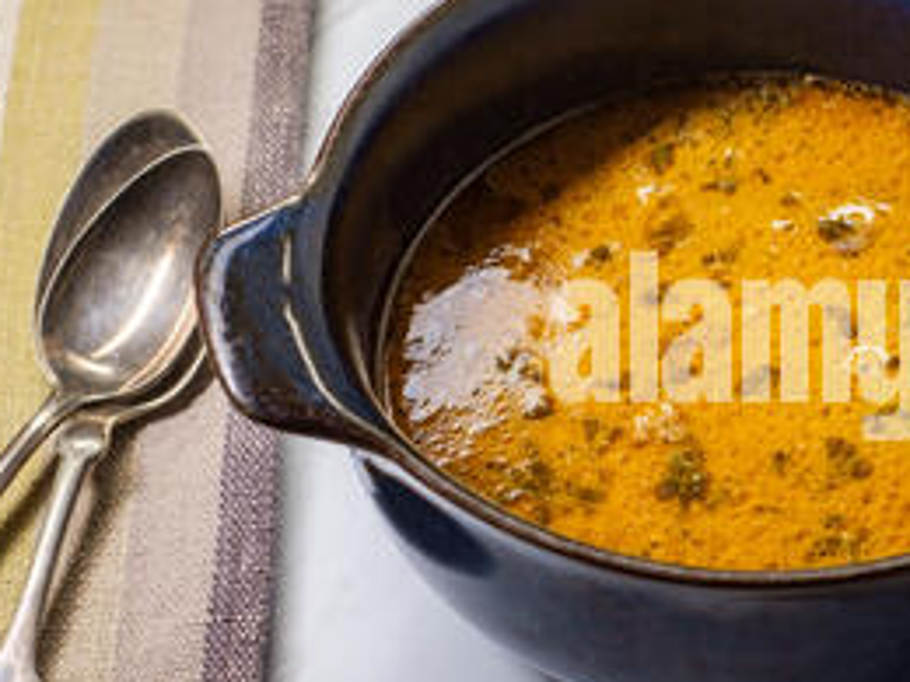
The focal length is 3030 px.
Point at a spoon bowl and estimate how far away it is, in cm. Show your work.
Location: (131, 281)
Opposite edges: (71, 396), (197, 148)
Apparent size = √((197 - 71)² + (396 - 148)²) = 278 px
True size ≈ 5.3 cm
Depth = focal length × true size / apparent size = 3030 × 5.3 / 278 = 57.8 cm
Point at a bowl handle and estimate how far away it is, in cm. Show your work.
Location: (278, 334)
Opposite edges: (229, 229), (330, 438)
Apparent size = √((330 - 229)² + (438 - 229)²) = 232 px
True size ≈ 3.6 cm
Depth = focal length × true size / apparent size = 3030 × 3.6 / 232 = 47.0 cm
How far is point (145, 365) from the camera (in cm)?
56.9
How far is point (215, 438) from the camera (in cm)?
56.3
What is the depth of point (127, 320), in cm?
57.5
